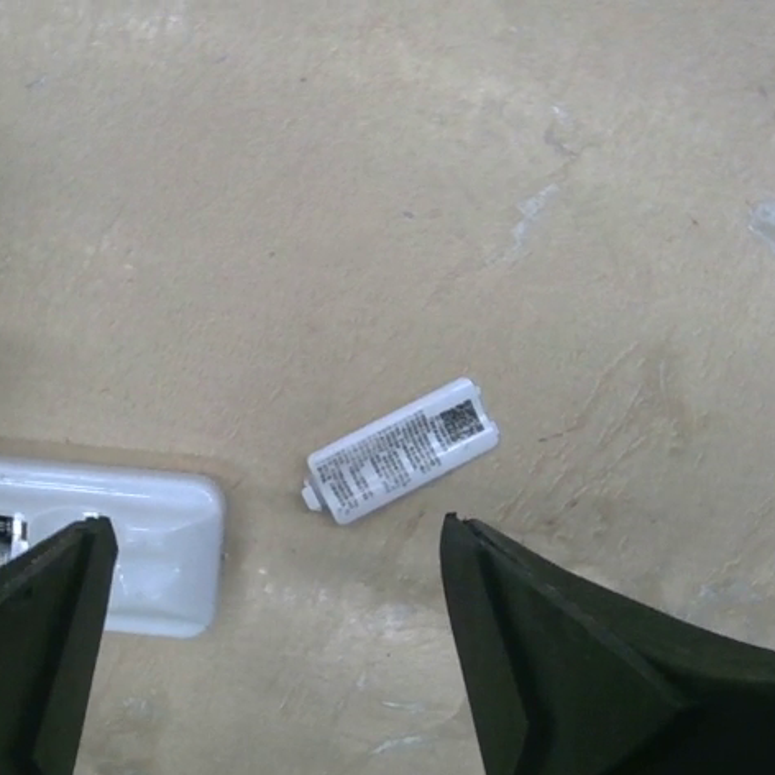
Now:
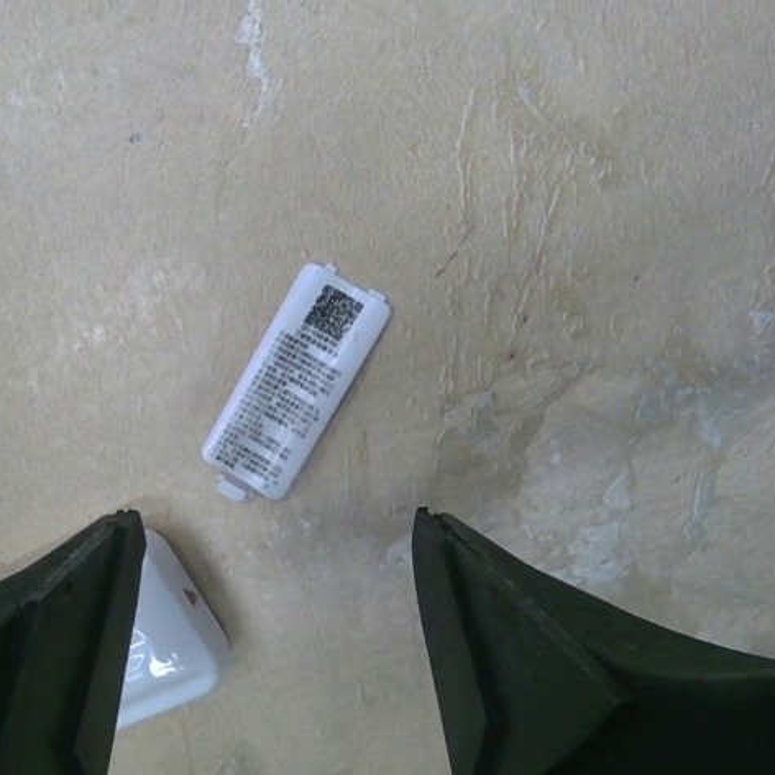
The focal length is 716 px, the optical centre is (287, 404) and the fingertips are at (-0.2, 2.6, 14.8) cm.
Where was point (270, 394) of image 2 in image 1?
[383, 447]
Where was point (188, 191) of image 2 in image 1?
[418, 274]
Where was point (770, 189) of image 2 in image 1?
[757, 517]
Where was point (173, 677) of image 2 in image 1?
[158, 607]
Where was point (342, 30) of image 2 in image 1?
[585, 250]
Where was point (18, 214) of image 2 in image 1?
[287, 202]
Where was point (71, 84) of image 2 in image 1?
[391, 149]
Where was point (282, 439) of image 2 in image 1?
[371, 484]
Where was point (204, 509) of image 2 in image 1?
[267, 497]
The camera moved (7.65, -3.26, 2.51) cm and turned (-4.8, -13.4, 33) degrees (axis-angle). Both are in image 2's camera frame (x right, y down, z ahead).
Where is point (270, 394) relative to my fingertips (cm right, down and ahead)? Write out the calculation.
Same point in image 1: (383, 447)
Lens distortion: small
Without the rotation = (383, 447) rotated by (4.8, 13.4, -33) degrees = (544, 279)
Disparity in x = 544 - 270 = 274 px
Pixels from centre = 544 - 287 = 257 px
Depth = (focal length × move right - pixels from centre × move ahead) / disparity = (716 × 7.65 - 257 × 2.51) / 274 = (5477.4 - 645.07) / 274 = 4832.33 / 274 = 17.6 cm
Right of the camera = (x - centre x) × depth / focal length = (270 - 287) × 17.6 / 716 = -0.4 cm
Down from the camera = (y - centre y) × depth / focal length = (394 - 404) × 17.6 / 716 = -0.2 cm
Offset = (right, down, depth) - fingertips = (-0.4, -0.2, 17.6) - (-0.2, 2.6, 14.8) = (-0.2, -2.8, 2.8) cm
Would the fingertips close on that exact spot? no
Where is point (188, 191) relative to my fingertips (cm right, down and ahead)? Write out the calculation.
Same point in image 1: (418, 274)
Lens distortion: small
Without the rotation = (418, 274) rotated by (4.8, 13.4, -33) degrees = (477, 100)
Disparity in x = 477 - 188 = 289 px
Pixels from centre = 477 - 287 = 190 px
Depth = (focal length × move right - pixels from centre × move ahead) / disparity = (716 × 7.65 - 190 × 2.51) / 289 = (5477.4 - 476.9) / 289 = 5000.5 / 289 = 17.3 cm
Right of the camera = (x - centre x) × depth / focal length = (188 - 287) × 17.3 / 716 = -2.4 cm
Down from the camera = (y - centre y) × depth / focal length = (191 - 404) × 17.3 / 716 = -5.1 cm
Offset = (right, down, depth) - fingertips = (-2.4, -5.1, 17.3) - (-0.2, 2.6, 14.8) = (-2.2, -7.7, 2.5) cm
Would the fingertips close on that exact spot? no
